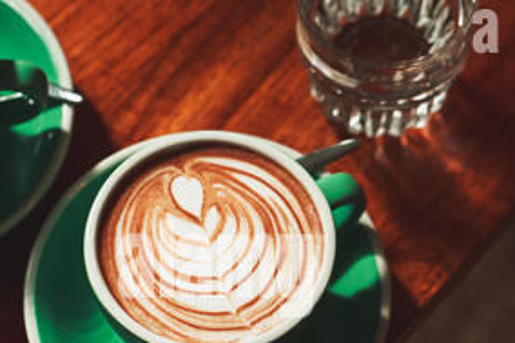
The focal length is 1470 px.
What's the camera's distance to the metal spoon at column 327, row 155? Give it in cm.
61.3
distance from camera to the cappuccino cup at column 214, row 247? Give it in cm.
59.0
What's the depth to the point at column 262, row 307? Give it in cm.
57.7
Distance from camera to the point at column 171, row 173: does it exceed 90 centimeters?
no
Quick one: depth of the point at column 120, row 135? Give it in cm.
65.9
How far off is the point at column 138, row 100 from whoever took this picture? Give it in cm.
66.4
